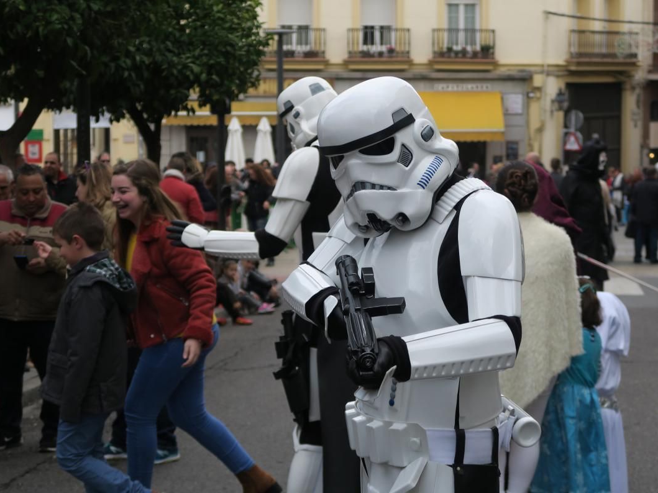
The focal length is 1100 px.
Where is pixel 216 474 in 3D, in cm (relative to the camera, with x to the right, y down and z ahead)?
(-61, 124, 599)

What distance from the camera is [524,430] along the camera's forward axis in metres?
3.18

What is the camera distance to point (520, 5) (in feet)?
109

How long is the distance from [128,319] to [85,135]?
366 cm

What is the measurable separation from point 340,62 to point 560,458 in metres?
28.6

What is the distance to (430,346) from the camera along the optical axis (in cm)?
282

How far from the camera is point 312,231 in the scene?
464 cm

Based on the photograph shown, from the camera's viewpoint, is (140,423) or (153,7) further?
(153,7)

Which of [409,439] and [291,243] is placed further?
[291,243]

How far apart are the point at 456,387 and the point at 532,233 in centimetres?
164

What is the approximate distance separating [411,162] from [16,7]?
15.6ft

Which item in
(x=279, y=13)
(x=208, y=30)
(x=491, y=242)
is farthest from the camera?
(x=279, y=13)

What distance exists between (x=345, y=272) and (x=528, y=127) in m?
31.3

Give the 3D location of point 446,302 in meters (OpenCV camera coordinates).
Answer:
(0.33, 0.16, 3.09)

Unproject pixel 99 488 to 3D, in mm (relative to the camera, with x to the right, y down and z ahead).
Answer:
(-941, 994, 4509)

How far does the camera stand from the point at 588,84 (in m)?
34.7

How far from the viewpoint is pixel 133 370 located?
6.35 metres

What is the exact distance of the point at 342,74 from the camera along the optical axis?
32.7 m

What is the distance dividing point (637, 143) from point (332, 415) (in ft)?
108

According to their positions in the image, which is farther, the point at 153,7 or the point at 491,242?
the point at 153,7

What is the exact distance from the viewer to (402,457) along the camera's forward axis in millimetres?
3105

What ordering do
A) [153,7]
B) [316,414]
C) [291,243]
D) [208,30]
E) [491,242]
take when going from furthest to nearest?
[291,243] → [208,30] → [153,7] → [316,414] → [491,242]

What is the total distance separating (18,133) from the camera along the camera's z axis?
27.6ft
